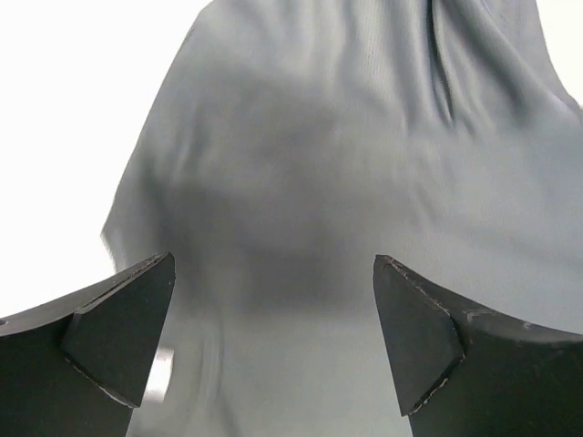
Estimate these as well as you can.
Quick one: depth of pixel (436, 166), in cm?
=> 19.4 centimetres.
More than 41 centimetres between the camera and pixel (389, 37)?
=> No.
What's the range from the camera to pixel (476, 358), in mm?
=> 68 millimetres.
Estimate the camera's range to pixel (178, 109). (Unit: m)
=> 0.186 metres.
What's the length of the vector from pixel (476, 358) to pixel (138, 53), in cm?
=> 19.1 centimetres.
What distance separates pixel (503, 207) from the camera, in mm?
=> 201 millimetres.
